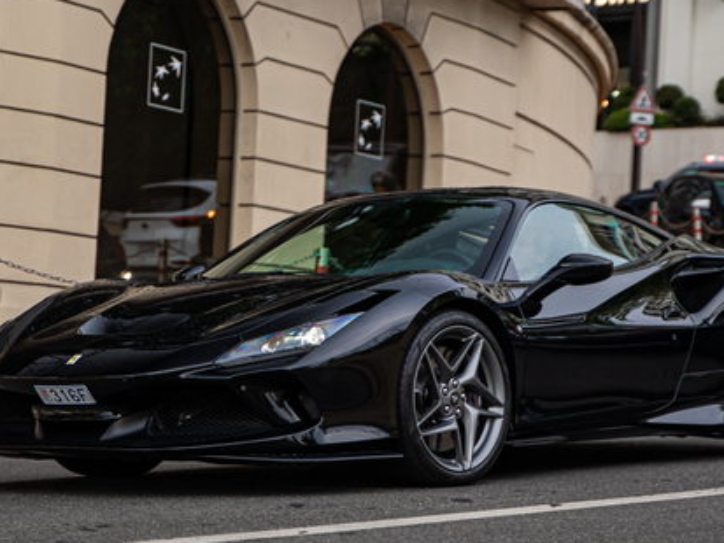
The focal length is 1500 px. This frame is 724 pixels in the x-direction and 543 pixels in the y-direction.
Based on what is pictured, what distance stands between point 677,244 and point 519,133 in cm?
1016

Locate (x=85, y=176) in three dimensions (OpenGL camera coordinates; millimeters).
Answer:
(-2149, 740, -11716)

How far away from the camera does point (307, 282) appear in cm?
580

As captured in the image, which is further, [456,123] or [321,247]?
[456,123]

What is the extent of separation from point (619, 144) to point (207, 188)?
2778 cm

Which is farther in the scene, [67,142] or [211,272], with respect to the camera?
[67,142]

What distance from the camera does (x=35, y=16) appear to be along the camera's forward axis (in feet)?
37.0

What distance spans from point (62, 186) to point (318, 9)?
3.53 metres

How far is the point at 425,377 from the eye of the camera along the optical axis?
18.4ft

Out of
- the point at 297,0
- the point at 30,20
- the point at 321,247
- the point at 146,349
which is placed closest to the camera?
the point at 146,349

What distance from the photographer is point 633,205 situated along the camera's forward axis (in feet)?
88.4

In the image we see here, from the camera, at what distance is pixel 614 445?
792cm

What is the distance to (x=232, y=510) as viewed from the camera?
5.07m

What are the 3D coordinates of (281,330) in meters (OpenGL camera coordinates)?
(-0.28, -0.21, -5.26)

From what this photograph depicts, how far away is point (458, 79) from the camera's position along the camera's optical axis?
52.0 feet

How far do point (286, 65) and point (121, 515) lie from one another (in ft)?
29.7

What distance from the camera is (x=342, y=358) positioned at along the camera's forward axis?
526cm

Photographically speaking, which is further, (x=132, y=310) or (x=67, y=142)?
(x=67, y=142)

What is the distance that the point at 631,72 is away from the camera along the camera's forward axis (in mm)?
40612

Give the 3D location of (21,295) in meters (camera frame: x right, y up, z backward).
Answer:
(-2.54, -0.18, -11.26)

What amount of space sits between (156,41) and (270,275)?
7005mm

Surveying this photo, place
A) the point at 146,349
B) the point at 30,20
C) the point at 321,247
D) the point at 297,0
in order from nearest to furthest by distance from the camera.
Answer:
the point at 146,349, the point at 321,247, the point at 30,20, the point at 297,0

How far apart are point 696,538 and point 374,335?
1357 mm
